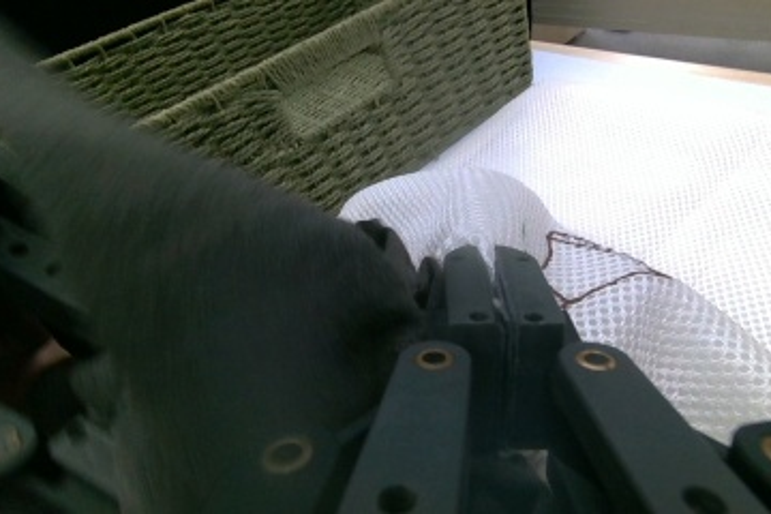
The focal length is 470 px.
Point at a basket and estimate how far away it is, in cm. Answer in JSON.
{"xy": [320, 91], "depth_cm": 30.0}
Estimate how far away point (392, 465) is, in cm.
5.1
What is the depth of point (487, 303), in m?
0.086
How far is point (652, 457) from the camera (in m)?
0.051
